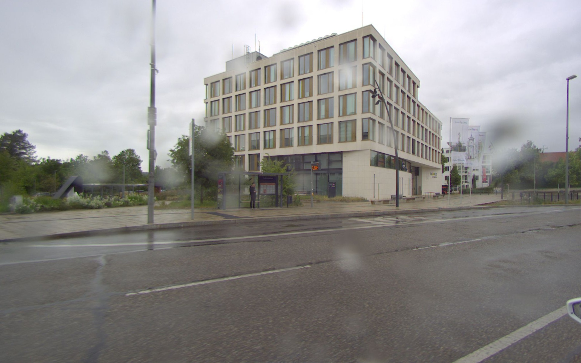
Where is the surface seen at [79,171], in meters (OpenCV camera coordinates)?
(-33.15, -1.74, 46.33)

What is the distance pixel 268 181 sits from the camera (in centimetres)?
2257

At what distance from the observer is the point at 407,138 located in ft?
168

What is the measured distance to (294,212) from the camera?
1340 cm

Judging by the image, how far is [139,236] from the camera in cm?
980

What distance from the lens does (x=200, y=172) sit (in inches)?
869

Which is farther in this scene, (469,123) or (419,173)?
(419,173)

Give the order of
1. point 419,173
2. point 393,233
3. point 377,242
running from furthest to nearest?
point 419,173 → point 393,233 → point 377,242

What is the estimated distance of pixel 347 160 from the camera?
3844 cm

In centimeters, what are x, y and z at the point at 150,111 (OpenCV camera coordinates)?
(-500, -245, 1049)

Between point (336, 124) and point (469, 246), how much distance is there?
3307cm

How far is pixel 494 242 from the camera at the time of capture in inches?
305

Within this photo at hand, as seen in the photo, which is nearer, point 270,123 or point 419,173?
point 270,123

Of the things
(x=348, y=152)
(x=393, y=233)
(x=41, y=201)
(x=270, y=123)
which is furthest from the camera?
(x=270, y=123)

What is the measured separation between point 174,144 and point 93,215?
9.36 metres

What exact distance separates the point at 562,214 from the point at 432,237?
10931 mm

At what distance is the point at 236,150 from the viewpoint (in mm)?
49831

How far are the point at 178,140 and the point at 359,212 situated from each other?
15.0 meters

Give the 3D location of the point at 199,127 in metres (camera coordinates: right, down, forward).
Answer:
(-6.67, -3.89, 21.42)

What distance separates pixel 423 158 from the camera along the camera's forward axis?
2373 inches

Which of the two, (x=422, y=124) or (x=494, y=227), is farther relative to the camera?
(x=422, y=124)

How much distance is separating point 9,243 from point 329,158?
1407 inches

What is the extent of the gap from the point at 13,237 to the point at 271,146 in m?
37.9
